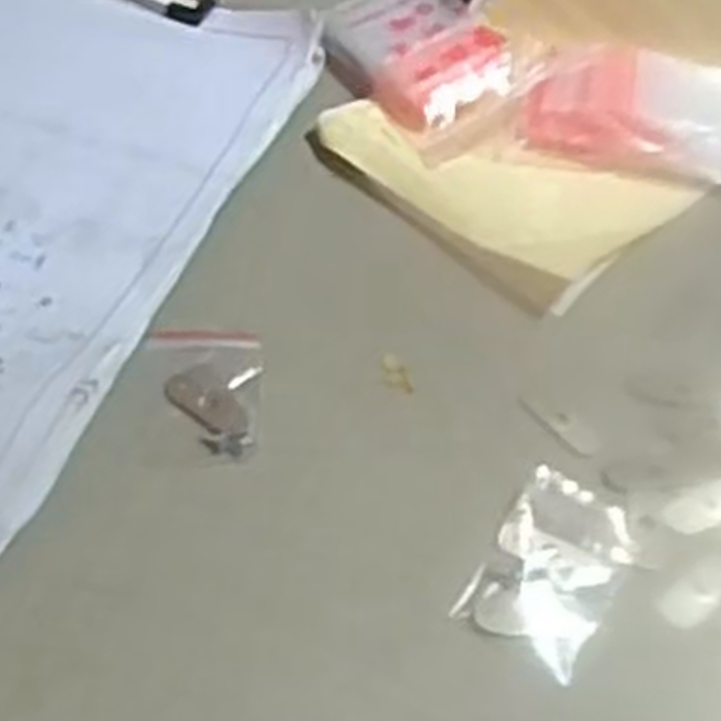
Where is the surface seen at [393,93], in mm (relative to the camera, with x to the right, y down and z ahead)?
(12, -104, 520)

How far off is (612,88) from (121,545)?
0.898ft

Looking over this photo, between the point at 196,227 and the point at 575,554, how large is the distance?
174 millimetres

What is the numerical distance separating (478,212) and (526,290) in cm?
3.7

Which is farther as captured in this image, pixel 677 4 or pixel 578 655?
pixel 677 4

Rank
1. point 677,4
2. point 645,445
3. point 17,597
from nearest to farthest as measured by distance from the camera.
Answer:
point 17,597
point 645,445
point 677,4

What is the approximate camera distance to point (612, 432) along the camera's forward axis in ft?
1.47

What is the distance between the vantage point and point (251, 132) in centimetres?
49.7

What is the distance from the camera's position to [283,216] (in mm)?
485

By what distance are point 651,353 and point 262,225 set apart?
5.73 inches

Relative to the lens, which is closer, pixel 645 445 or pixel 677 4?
pixel 645 445

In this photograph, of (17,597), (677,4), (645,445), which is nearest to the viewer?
(17,597)

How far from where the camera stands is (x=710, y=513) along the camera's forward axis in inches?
16.92

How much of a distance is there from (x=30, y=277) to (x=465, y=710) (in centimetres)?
19.9

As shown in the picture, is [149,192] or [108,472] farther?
[149,192]

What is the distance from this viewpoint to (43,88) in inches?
19.53

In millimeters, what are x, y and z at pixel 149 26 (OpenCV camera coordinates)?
(-86, -135, 526)

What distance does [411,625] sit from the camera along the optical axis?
0.39 metres

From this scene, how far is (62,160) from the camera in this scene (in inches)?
18.67

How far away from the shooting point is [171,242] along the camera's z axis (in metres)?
0.46

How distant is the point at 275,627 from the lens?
0.38 metres

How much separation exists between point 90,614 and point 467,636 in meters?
0.11

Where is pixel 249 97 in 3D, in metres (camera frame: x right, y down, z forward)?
(-0.043, -0.101, 0.505)
